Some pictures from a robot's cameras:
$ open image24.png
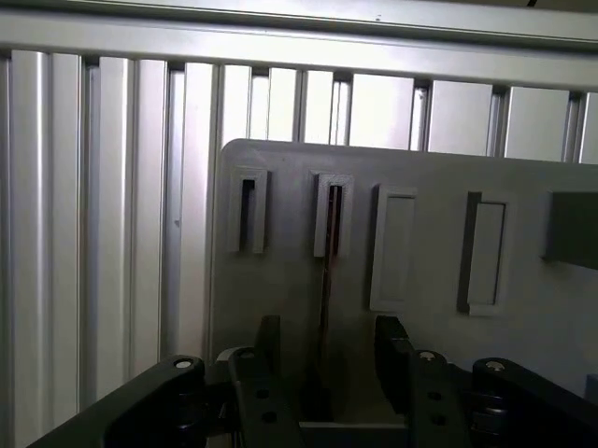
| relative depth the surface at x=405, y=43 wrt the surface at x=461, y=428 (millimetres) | 108 |
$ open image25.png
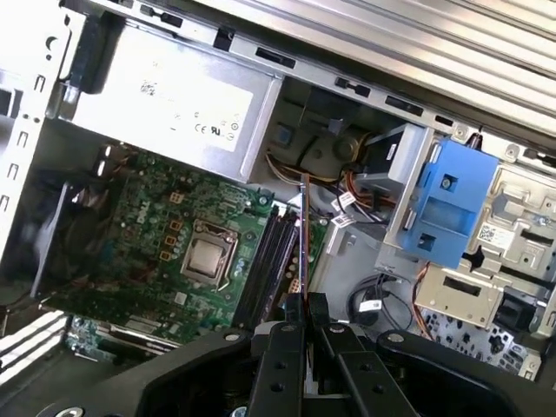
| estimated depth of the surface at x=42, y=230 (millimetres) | 247 |
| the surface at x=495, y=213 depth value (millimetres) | 244 |
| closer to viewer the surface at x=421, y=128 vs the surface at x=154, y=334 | surface at x=421, y=128 |
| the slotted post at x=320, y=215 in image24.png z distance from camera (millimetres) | 159 |
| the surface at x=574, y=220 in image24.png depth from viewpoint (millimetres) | 162 |
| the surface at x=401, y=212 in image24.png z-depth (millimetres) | 168 |
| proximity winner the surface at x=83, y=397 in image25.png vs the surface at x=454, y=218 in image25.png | surface at x=83, y=397 in image25.png |
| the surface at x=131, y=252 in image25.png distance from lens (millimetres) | 391 |
